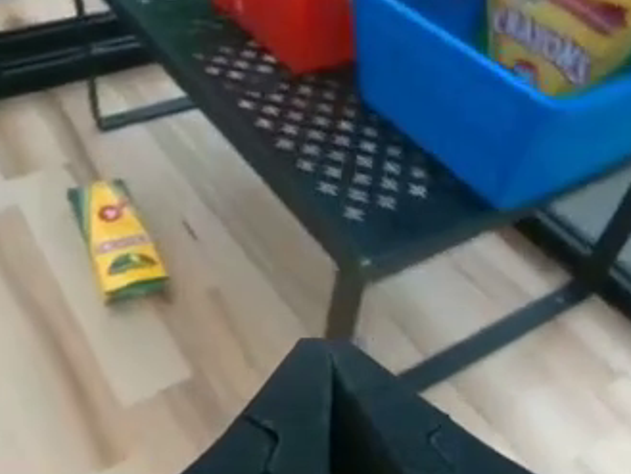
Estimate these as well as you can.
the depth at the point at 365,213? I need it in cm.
I'd say 23.4 cm.
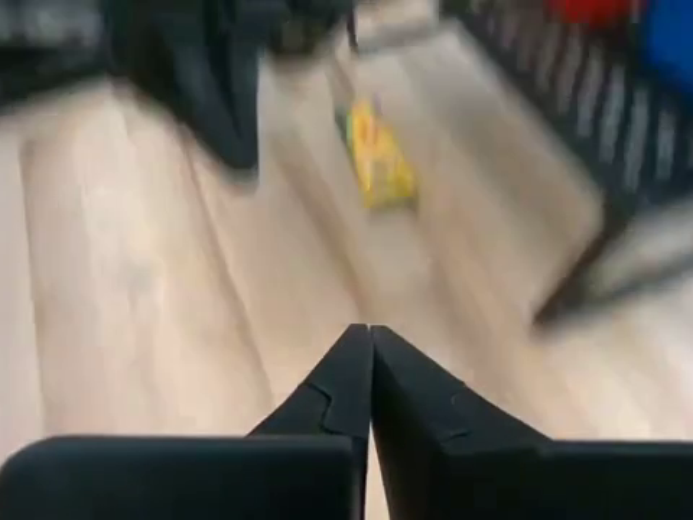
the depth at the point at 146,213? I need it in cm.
I'd say 35.9 cm.
